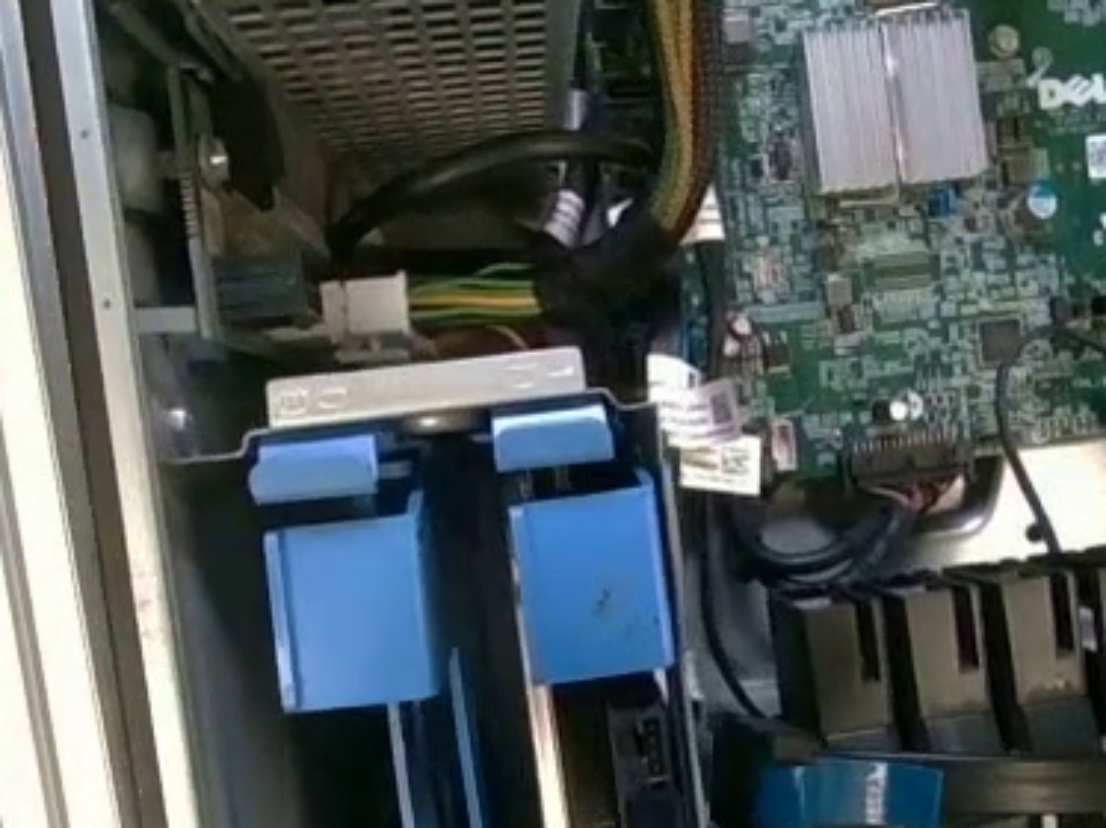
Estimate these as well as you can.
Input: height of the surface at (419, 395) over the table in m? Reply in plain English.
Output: Its height is 0.156 m.
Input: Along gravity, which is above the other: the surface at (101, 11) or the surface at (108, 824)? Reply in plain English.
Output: The surface at (101, 11) is higher.
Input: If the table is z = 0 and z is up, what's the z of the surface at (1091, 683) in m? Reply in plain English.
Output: Its height is 0.085 m.
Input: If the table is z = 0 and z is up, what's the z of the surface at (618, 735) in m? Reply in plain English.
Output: Its height is 0.148 m.
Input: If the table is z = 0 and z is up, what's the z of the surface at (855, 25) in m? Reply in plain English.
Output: It's 0.022 m up.
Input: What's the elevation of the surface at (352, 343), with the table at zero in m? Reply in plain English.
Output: Its height is 0.102 m.
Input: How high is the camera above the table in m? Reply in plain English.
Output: It's 0.322 m up.
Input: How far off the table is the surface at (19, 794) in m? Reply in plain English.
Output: It's 0.000 m up.
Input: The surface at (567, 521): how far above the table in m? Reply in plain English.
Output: Its height is 0.155 m.
